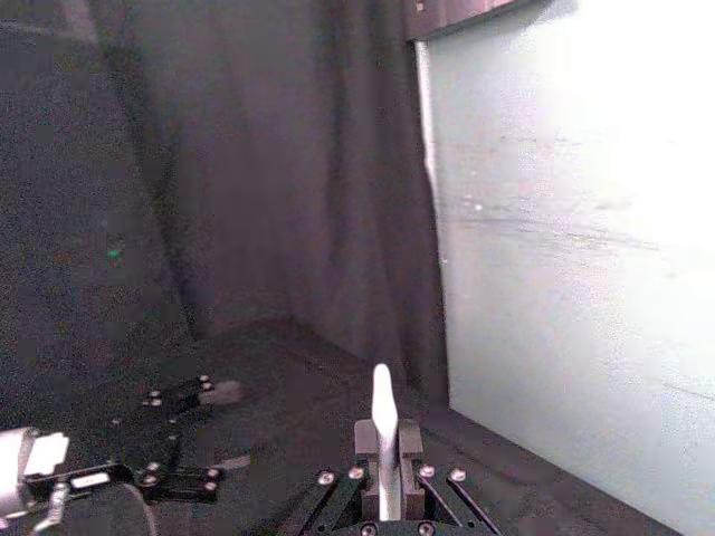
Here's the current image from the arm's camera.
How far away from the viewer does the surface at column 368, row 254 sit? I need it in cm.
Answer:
86.5 cm
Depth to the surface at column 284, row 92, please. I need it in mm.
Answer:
749 mm
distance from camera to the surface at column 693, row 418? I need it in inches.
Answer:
23.0 in
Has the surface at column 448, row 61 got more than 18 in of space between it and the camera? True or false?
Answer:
True
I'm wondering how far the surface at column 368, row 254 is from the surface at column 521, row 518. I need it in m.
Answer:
0.566 m
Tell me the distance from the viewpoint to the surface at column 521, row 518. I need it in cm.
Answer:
36.3 cm
